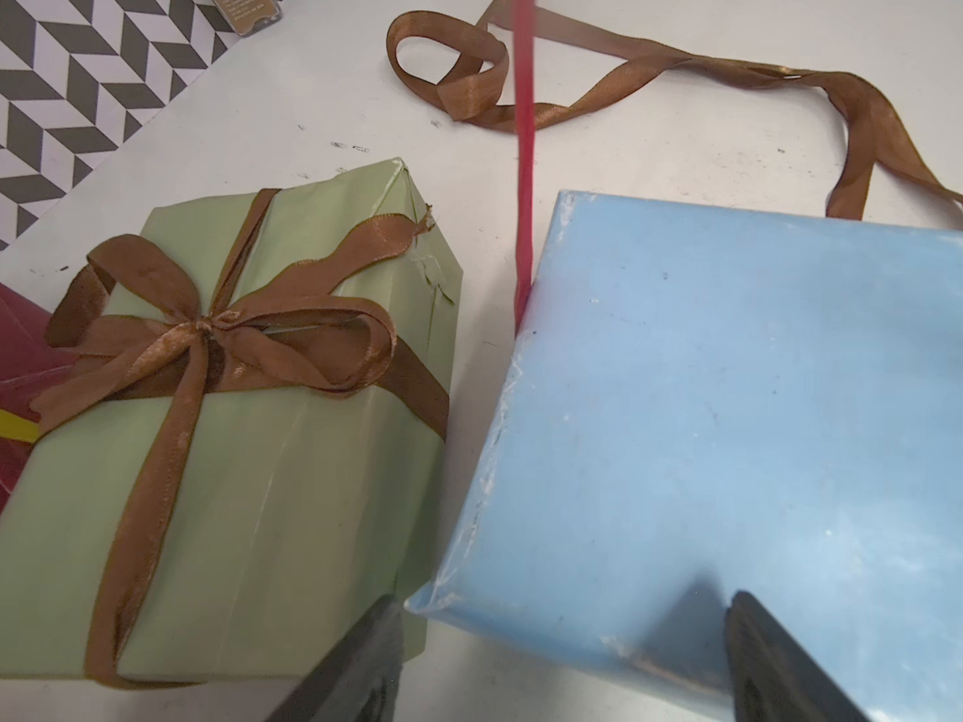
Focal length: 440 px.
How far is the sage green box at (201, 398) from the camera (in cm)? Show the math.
Physical span ≈ 17.2 cm
Opposite edges: (174, 686), (220, 196)
Apparent span = √((220 - 174)² + (686 - 196)²) = 492 px
Depth = focal length · physical span / apparent span = 440 · 17.2 / 492 = 15.4 cm
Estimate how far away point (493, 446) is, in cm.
11.9
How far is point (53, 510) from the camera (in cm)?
14.6
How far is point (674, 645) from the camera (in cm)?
9.4
